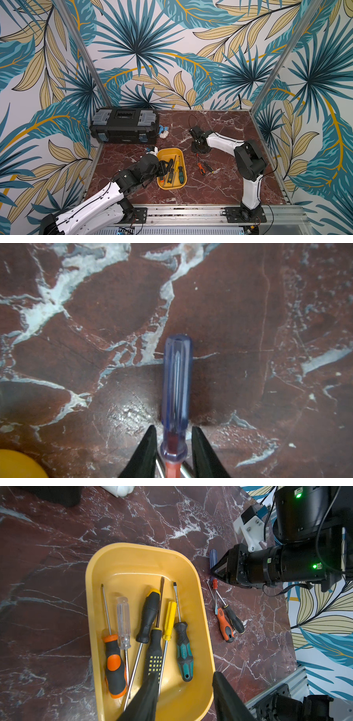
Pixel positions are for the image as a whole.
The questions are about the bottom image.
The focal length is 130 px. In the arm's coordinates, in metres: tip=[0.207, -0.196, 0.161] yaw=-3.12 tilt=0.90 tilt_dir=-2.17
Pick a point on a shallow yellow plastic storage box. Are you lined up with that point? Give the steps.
Shallow yellow plastic storage box: at (139, 563)
Going straight down, the gripper lands at: (131, 654)
Gap right in the picture ≈ -0.004 m
Gap up in the picture ≈ 0.136 m
Picture right, in the arm's axes = (cos(yaw), sin(yaw)) = (cos(-3.12), sin(-3.12)) = (-1.000, -0.022)
Picture up, in the arm's axes = (-sin(yaw), cos(yaw)) = (0.022, -1.000)
Move = gap right * picture right + gap up * picture up = -0.004 * (-1.000, -0.022) + 0.136 * (0.022, -1.000) = (0.007, -0.136) m
Target = tip + move = (0.207, -0.196) + (0.007, -0.136) = (0.214, -0.332) m
Distance to move = sqrt(0.007^2 + (-0.136)^2) = 0.136 m
Lined up (within 0.02 m)? 0.136 >= 0.02, so no
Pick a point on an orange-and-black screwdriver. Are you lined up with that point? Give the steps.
Orange-and-black screwdriver: at (225, 626)
Going straight down, the gripper lands at: (131, 654)
Gap right in the picture ≈ 0.208 m
Gap up in the picture ≈ 0.046 m
Picture right, in the arm's axes = (cos(yaw), sin(yaw)) = (cos(-3.12), sin(-3.12)) = (-1.000, -0.022)
Picture up, in the arm's axes = (-sin(yaw), cos(yaw)) = (0.022, -1.000)
Move = gap right * picture right + gap up * picture up = 0.208 * (-1.000, -0.022) + 0.046 * (0.022, -1.000) = (-0.207, -0.051) m
Target = tip + move = (0.207, -0.196) + (-0.207, -0.051) = (0.000, -0.247) m
Distance to move = sqrt((-0.207)^2 + (-0.051)^2) = 0.213 m
Lined up (within 0.02 m)? 0.213 >= 0.02, so no
